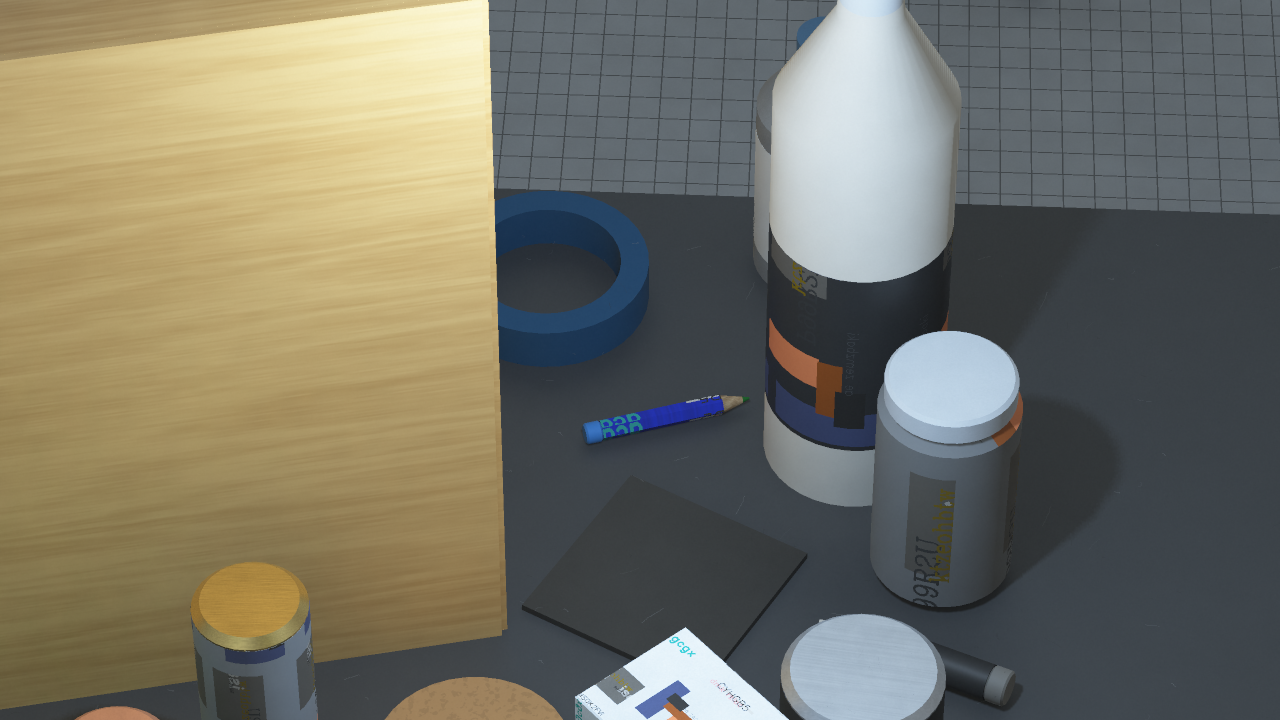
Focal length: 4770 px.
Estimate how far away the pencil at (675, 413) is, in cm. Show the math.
Actual span: about 8.7 cm
Edges: (583, 434), (748, 397)
Apparent span = sqrt((748 - 583)^2 + (434 - 397)^2) = 169 px
Depth = focal length * actual span / apparent span = 4770 * 8.7 / 169 = 245.6 cm
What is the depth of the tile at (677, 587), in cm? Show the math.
Actual span: about 10.1 cm
Edges: (574, 542), (755, 622)
Apparent span = sqrt((755 - 574)^2 + (622 - 542)^2) = 198 px
Depth = focal length * actual span / apparent span = 4770 * 10.1 / 198 = 243.3 cm
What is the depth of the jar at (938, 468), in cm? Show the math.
Actual span: about 6.8 cm
Edges: (874, 465), (1017, 472)
Apparent span = sqrt((1017 - 874)^2 + (472 - 465)^2) = 143 px
Depth = focal length * actual span / apparent span = 4770 * 6.8 / 143 = 226.8 cm
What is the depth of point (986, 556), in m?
2.282
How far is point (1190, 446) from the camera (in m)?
2.382
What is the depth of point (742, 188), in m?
3.854
